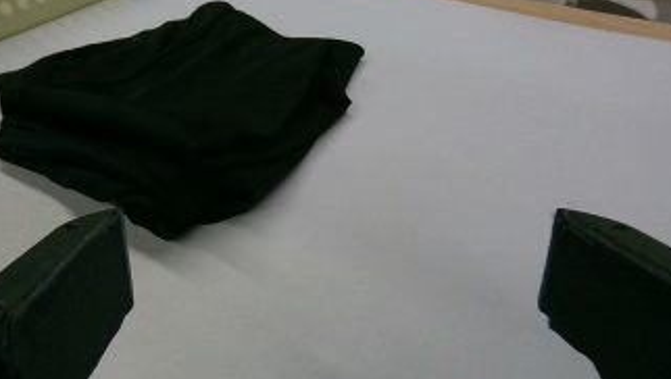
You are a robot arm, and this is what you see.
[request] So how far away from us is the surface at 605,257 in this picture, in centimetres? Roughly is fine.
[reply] about 8 centimetres
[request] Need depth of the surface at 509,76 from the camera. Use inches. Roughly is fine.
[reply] about 12 inches
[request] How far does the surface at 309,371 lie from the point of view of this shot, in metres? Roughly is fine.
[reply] about 0.15 metres
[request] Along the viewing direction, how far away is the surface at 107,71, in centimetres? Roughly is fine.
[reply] about 28 centimetres
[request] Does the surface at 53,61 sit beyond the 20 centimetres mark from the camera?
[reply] yes
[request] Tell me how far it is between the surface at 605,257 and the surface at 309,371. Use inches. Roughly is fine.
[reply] about 4 inches
